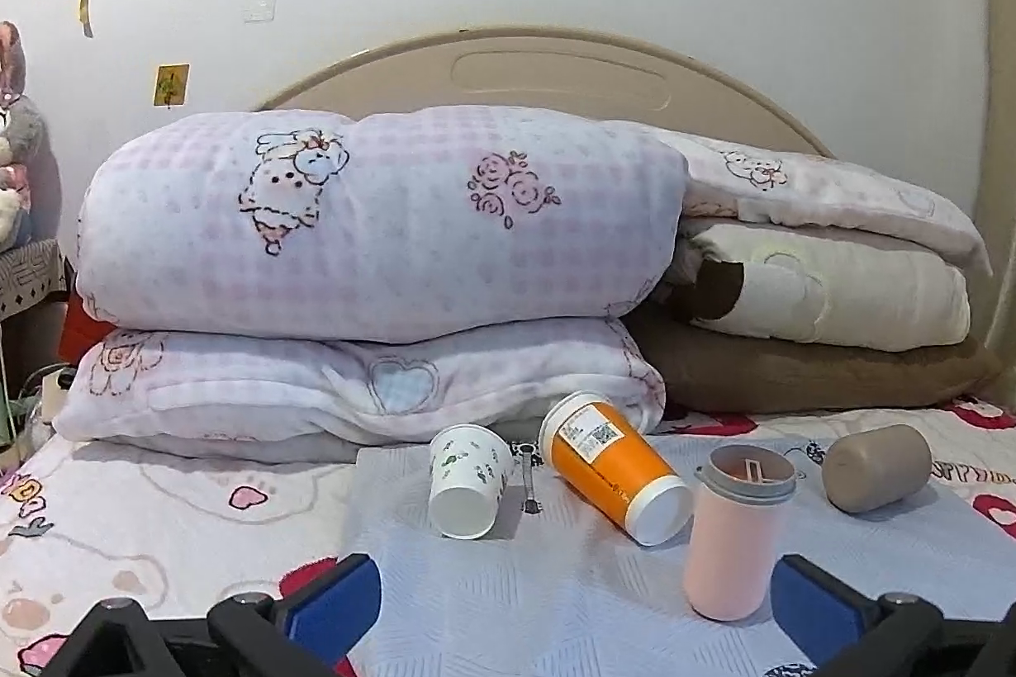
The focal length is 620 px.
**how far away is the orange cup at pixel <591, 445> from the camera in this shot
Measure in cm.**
51.0 centimeters

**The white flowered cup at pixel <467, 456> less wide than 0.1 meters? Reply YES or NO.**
YES

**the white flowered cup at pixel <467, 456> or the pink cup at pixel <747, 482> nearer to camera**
the pink cup

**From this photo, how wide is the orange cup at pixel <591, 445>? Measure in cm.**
6.9 centimeters

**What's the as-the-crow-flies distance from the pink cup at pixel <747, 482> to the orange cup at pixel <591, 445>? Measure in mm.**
177 millimeters

